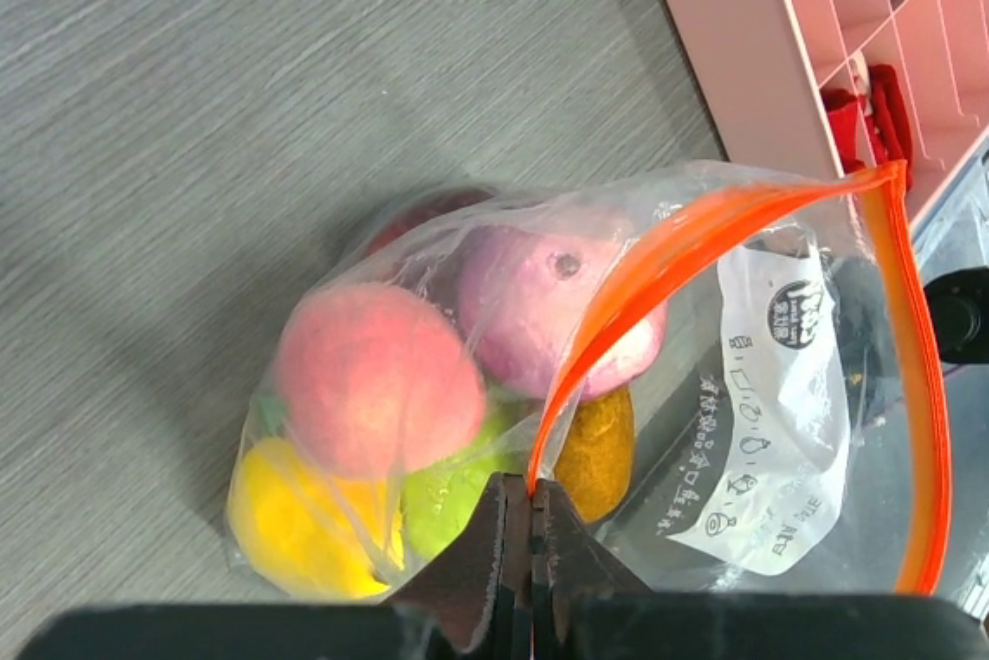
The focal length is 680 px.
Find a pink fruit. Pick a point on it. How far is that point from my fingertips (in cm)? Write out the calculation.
Where the fingertips would meet: at (528, 489), depth ≈ 14.9 cm
Pink fruit: at (378, 380), depth ≈ 22.4 cm
Forward = object depth - fingertip depth = 22.4 - 14.9 = 7.5 cm
Right of the fingertips ≈ -5.1 cm
Down from the fingertips ≈ -2.7 cm
Straight-line distance = sqrt(forward^2 + right^2 + down^2) = sqrt(7.5^2 + (-5.1)^2 + (-2.7)^2) = 9.5 cm
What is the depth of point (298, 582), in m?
0.266
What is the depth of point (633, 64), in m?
0.400
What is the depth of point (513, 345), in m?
0.236
